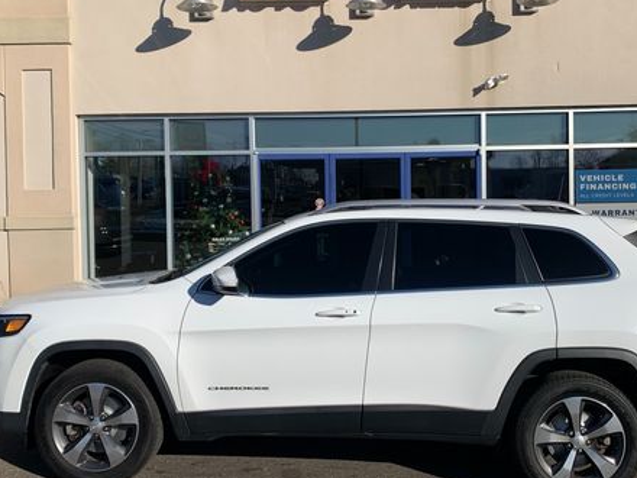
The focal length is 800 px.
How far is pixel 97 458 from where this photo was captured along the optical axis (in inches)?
198

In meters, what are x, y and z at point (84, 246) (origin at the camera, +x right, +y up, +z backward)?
(-3.19, -0.10, -10.99)

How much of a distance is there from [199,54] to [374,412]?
22.9 ft

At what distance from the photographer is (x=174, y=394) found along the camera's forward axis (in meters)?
4.89

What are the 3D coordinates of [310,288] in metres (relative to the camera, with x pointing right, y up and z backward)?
(-0.05, -0.30, -4.90)

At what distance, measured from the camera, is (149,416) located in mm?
4932

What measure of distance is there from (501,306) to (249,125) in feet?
21.7

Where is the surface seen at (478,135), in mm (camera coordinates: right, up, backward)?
(2127, 1377, -10499)

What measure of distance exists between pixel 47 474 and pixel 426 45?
285 inches

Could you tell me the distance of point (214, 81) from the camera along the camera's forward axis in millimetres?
10550

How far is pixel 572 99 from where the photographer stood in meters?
10.3

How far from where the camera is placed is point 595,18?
33.4ft

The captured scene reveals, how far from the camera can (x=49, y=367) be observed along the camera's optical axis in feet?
16.8

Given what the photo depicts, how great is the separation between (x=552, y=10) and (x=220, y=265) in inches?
280

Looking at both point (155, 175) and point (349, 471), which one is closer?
point (349, 471)

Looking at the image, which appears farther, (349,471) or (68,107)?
(68,107)

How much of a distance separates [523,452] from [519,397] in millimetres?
322

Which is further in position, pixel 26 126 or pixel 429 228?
pixel 26 126

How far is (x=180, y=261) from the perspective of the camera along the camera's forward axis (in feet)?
36.2

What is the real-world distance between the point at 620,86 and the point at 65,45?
7.29 m

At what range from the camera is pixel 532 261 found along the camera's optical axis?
4.83 m
